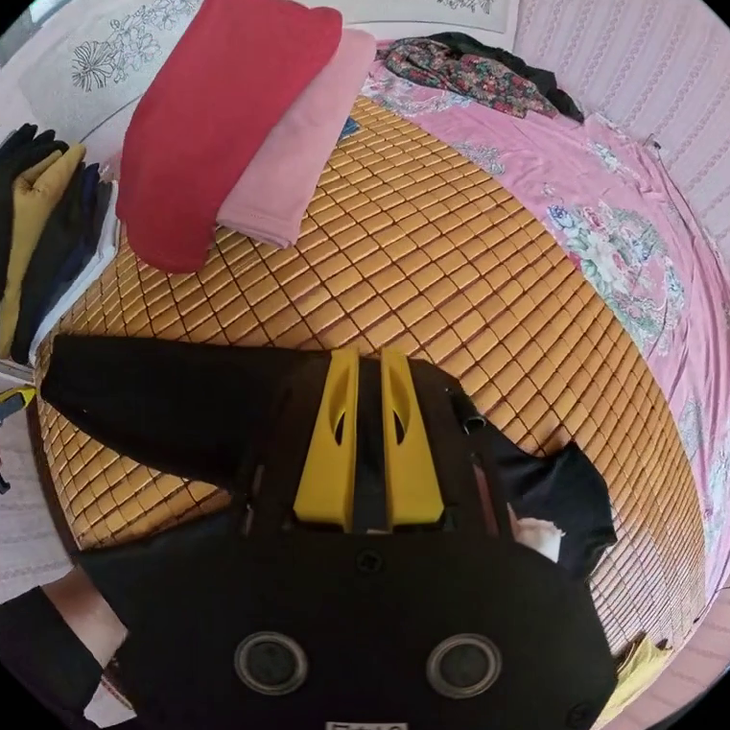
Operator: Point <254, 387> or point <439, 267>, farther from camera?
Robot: Point <439, 267>
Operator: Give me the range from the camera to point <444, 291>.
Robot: 25.9 centimetres
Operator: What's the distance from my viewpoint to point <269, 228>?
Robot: 22.8 centimetres
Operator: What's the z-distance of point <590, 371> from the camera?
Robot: 24.9 centimetres
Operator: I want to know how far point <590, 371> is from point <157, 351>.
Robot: 47.6 centimetres
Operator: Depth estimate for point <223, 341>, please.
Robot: 24.2 centimetres
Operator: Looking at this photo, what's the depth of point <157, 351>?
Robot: 22.7 centimetres
